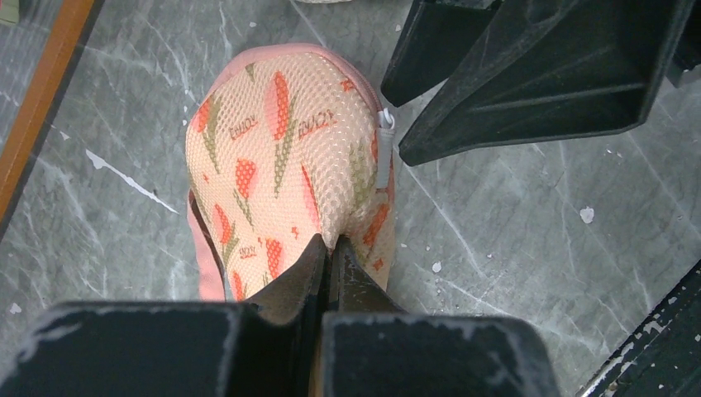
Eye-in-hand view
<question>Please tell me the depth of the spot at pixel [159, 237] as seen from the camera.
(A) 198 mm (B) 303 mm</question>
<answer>(B)</answer>
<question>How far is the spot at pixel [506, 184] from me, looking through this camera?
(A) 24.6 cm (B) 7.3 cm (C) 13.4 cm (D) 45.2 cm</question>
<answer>(A)</answer>
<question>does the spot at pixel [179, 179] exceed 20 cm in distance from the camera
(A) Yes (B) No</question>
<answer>(A)</answer>
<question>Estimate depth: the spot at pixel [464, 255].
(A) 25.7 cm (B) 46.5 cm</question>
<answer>(A)</answer>
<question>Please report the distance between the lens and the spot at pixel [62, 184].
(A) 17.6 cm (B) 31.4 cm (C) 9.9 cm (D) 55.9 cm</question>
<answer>(B)</answer>
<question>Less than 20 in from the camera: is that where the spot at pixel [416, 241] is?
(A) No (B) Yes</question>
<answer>(B)</answer>
